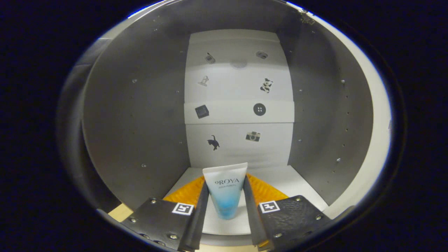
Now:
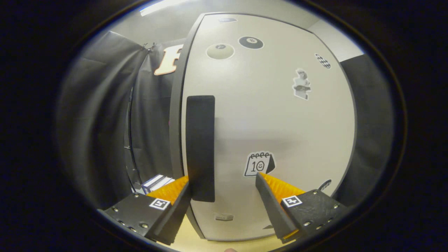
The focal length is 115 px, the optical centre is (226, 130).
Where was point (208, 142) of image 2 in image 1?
moved
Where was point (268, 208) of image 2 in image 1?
on the gripper
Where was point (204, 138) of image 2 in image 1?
moved
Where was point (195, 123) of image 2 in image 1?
moved
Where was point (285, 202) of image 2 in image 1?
on the gripper
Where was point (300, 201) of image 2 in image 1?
on the gripper
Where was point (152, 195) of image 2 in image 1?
on the gripper
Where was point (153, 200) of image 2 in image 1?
on the gripper
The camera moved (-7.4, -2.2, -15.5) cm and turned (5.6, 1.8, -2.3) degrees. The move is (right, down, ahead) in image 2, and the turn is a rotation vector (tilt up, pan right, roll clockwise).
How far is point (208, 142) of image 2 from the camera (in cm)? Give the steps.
Match in image 1: it moved, so can't triangulate
Estimated depth: about 10.6 cm
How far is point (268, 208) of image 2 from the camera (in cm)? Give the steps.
Match in image 1: it moves with the camera, so can't triangulate
Estimated depth: about 7.9 cm
